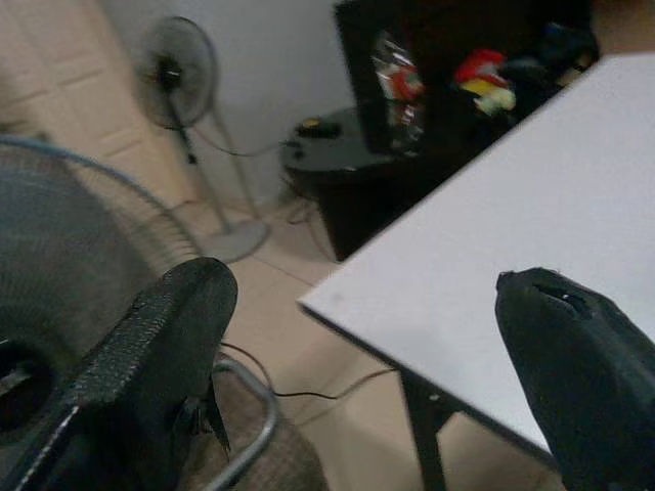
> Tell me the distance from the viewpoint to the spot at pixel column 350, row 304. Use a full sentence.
The spot at pixel column 350, row 304 has a depth from the camera of 15.5 inches.
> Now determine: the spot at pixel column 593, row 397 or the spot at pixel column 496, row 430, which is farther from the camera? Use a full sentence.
Between the spot at pixel column 593, row 397 and the spot at pixel column 496, row 430, the one lying at greater depth is the spot at pixel column 496, row 430.
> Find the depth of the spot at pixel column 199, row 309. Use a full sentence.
The image puts the spot at pixel column 199, row 309 at a depth of 3.1 inches.
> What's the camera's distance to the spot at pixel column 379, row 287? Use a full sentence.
The distance from the camera to the spot at pixel column 379, row 287 is 15.8 inches.
